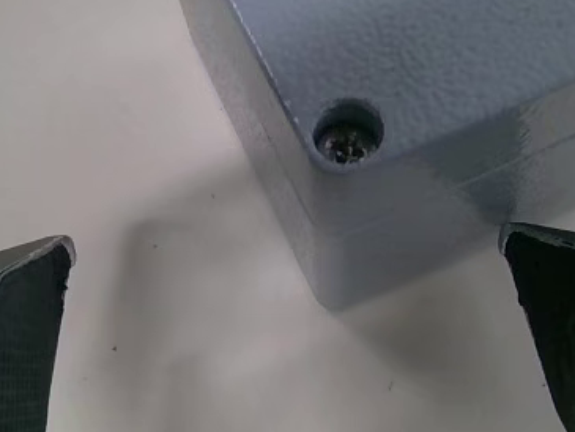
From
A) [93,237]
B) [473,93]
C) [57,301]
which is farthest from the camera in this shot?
[93,237]

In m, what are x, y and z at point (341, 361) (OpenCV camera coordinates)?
(0.010, 0.027, 0.117)

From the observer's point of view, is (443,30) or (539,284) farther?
(539,284)

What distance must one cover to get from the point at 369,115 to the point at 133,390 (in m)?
0.079

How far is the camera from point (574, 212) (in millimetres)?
116

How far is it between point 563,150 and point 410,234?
23 millimetres

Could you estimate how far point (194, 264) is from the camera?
0.127 meters

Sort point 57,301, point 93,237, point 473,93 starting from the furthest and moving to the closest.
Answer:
point 93,237, point 57,301, point 473,93

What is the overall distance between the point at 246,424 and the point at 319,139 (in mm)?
69

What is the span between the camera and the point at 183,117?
141 mm

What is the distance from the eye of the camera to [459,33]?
65mm

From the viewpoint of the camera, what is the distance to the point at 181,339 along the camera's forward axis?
0.396 ft

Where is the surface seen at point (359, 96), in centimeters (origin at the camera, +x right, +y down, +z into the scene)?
(0.7, -1.2, 6.2)

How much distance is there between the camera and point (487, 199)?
0.090 metres

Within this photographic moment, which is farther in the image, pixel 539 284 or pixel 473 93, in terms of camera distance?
pixel 539 284

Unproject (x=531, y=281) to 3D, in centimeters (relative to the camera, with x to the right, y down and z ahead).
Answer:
(3.6, 1.0, 9.6)

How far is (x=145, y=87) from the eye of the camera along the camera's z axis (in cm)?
14.4

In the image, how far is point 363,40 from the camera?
0.064m

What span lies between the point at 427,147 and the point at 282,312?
0.218 ft

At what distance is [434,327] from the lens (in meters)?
0.116

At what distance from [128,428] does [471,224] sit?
2.81 inches

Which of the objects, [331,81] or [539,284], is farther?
[539,284]

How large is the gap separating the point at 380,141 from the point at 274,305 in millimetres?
67
